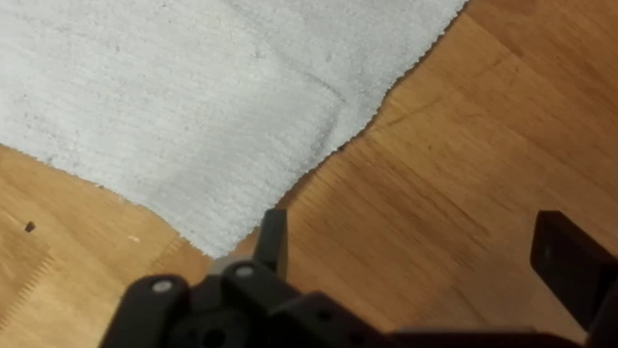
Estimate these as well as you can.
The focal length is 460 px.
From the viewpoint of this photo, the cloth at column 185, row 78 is 238 mm away.
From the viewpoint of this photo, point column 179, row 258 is 255 mm away.
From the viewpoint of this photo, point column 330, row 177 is 250 mm away.
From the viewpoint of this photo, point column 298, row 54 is 239 mm away.
